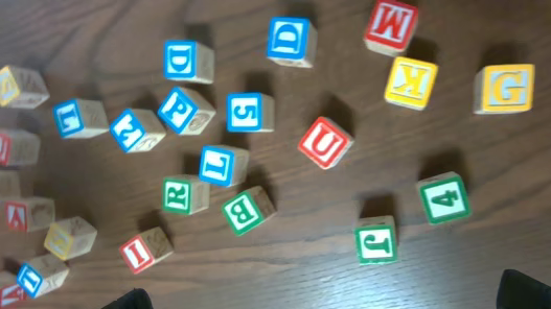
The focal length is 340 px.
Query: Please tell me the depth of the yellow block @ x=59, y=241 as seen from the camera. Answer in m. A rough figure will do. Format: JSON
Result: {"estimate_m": 0.34}
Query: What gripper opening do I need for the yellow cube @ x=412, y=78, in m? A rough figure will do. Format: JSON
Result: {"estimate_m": 0.03}
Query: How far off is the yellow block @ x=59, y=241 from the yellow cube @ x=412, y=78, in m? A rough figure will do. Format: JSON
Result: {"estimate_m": 0.37}
